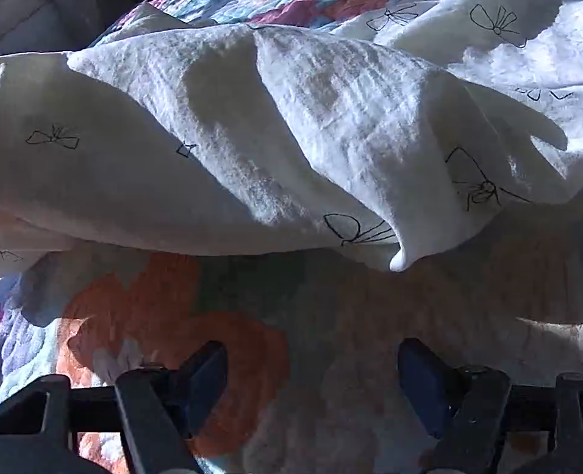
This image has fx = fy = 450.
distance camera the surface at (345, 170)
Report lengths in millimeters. 126
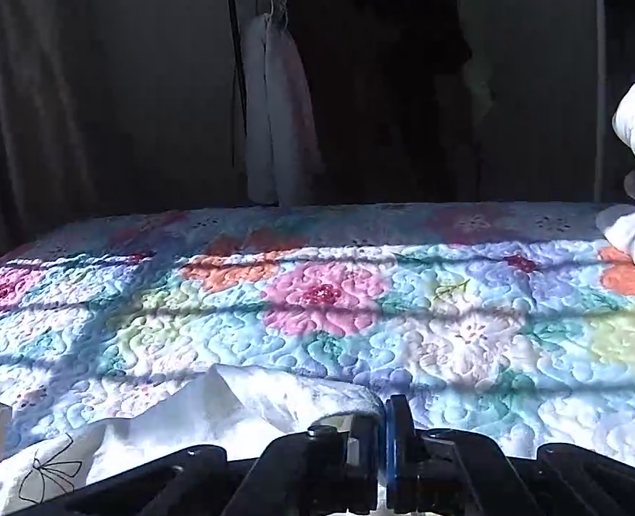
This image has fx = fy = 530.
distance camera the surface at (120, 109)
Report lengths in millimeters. 1335
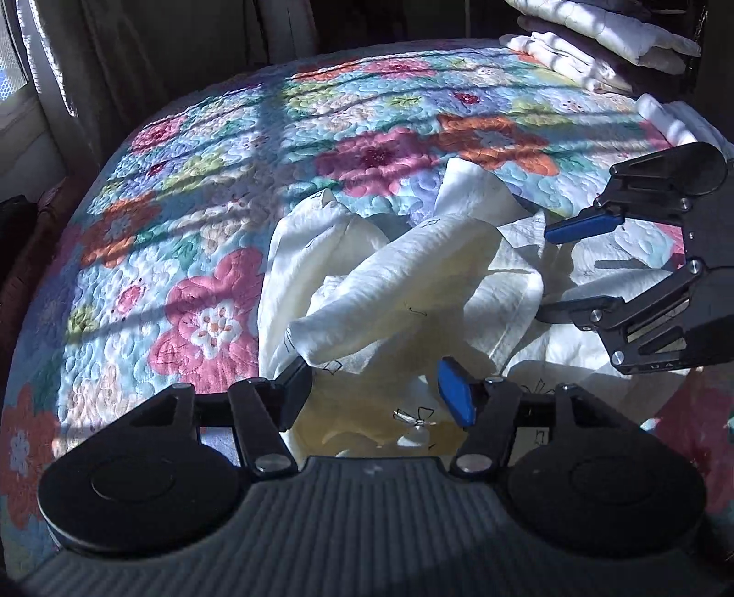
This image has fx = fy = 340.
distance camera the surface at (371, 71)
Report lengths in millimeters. 635
